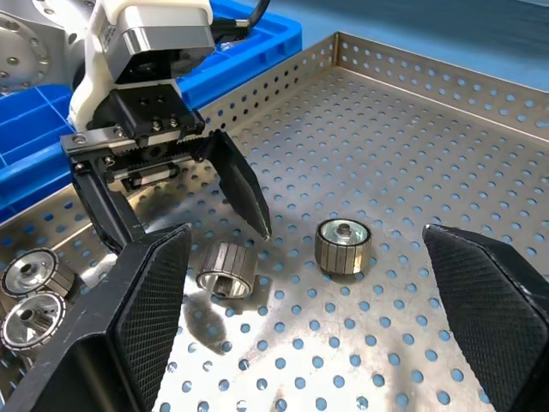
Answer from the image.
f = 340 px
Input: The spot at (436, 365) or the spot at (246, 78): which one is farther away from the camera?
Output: The spot at (246, 78).
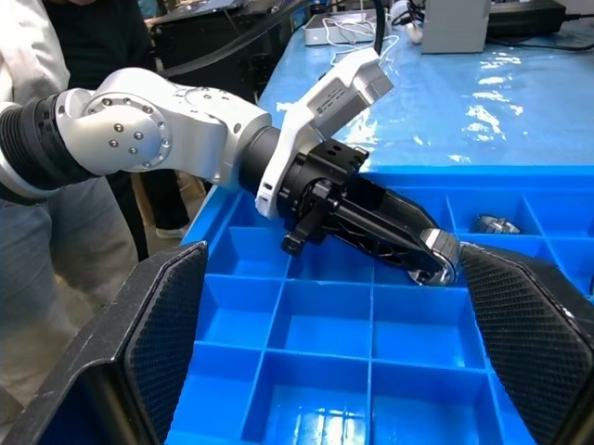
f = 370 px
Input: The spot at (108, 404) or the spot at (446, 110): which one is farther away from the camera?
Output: The spot at (446, 110).
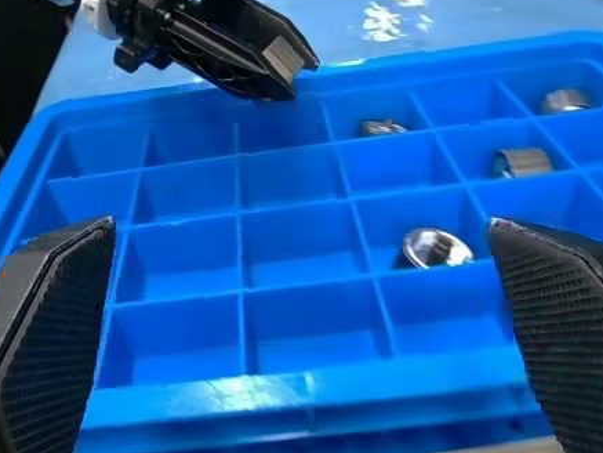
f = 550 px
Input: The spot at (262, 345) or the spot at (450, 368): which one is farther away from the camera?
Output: The spot at (262, 345).
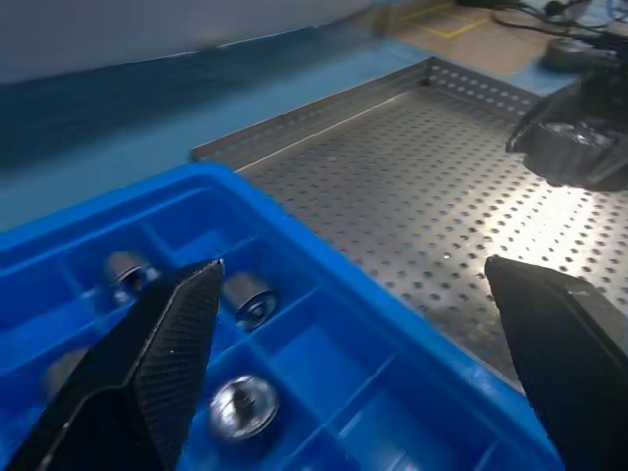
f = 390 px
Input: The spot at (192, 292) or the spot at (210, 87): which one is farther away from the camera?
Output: The spot at (210, 87).
